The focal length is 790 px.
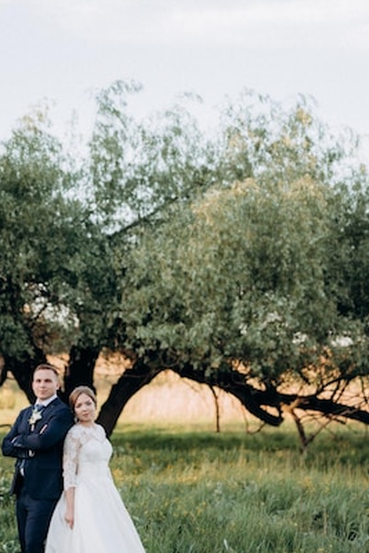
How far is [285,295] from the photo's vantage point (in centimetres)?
1602

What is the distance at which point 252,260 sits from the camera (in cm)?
1587

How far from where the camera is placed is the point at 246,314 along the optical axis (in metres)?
15.7

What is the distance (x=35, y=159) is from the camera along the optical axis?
1794 centimetres

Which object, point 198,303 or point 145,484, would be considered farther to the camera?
point 198,303

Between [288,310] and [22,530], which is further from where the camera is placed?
[288,310]

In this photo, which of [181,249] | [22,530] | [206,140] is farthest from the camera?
[206,140]

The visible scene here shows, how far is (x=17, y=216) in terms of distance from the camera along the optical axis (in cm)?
1747

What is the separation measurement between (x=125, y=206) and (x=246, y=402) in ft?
19.9

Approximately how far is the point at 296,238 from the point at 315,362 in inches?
135

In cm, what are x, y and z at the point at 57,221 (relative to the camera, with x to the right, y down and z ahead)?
(-292, -126, 1808)

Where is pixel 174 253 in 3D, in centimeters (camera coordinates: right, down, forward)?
(-21, -49, 1684)

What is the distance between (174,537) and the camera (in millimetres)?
9946

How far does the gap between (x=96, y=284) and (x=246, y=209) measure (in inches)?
173

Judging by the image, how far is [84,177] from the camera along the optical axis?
19.4 m

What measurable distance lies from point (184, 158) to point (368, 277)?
5.35m

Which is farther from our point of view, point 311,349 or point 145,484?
point 311,349

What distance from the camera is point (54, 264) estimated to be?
17.6 m

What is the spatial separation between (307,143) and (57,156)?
6.07m

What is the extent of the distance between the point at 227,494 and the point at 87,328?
21.1 feet

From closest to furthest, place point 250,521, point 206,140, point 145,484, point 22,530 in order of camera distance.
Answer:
point 22,530 → point 250,521 → point 145,484 → point 206,140

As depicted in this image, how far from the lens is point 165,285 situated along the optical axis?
16.3m

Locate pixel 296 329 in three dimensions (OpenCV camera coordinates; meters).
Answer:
(2.31, 1.10, 16.42)
